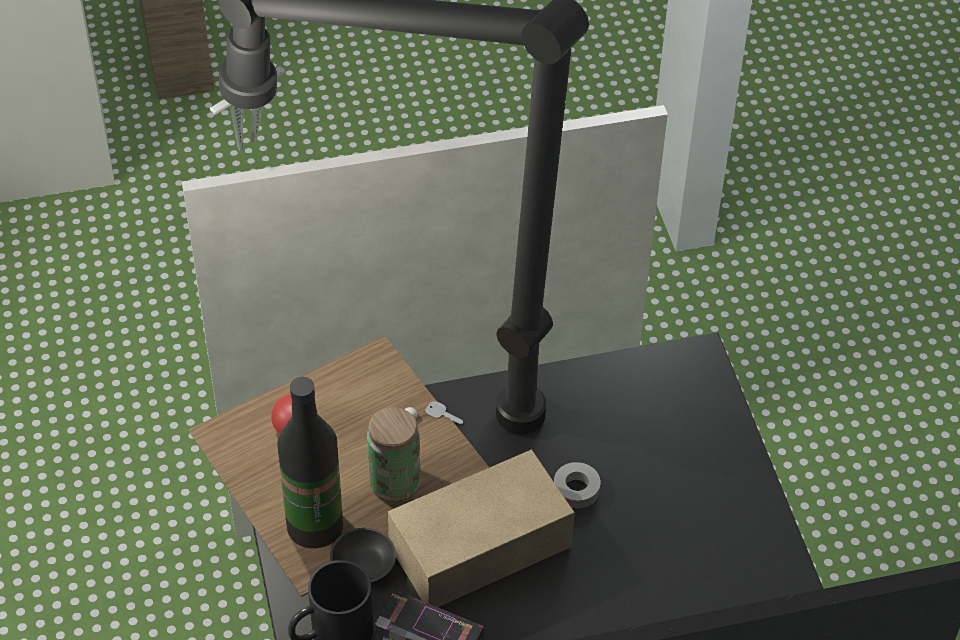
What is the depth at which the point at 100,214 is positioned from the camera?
401.0 centimetres

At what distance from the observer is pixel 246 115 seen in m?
4.204

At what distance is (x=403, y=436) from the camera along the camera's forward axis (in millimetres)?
2526

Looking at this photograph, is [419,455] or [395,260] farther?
[395,260]

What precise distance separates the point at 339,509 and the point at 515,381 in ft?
0.980

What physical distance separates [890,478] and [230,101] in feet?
5.334

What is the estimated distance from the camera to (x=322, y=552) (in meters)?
2.560

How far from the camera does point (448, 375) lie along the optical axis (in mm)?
3281

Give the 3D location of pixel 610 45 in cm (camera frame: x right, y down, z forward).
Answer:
(29.5, -62.1, 436.5)

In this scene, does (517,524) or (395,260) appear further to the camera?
(395,260)

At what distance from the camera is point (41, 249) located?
12.942ft

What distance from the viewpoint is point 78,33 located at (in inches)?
147.03

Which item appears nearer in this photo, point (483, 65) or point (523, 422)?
point (523, 422)

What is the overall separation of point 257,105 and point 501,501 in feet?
2.014

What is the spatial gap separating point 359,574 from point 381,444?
0.181m

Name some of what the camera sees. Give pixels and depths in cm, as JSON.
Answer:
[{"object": "jar", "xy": [394, 454], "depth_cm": 253.0}, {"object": "bottle", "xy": [309, 472], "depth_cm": 243.1}]

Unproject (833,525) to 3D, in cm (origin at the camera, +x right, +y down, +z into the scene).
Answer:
(64.7, 37.6, 353.3)

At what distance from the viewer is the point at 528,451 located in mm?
2570
